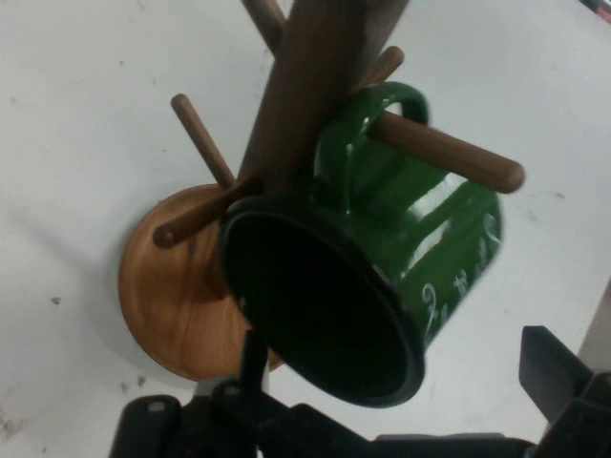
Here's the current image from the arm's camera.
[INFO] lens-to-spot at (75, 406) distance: 390 mm.
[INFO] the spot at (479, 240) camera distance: 204 mm.
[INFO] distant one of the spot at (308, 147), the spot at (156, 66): The spot at (156, 66).
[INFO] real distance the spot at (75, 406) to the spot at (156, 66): 277 mm.
